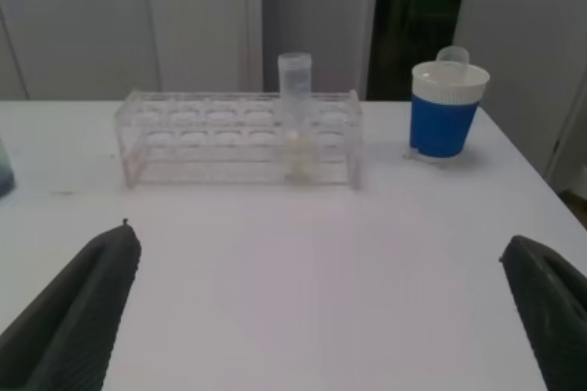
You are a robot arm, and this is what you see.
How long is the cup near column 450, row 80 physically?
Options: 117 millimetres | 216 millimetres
117 millimetres

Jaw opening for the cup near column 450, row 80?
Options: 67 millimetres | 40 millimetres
67 millimetres

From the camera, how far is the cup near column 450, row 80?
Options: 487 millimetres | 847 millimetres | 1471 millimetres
487 millimetres

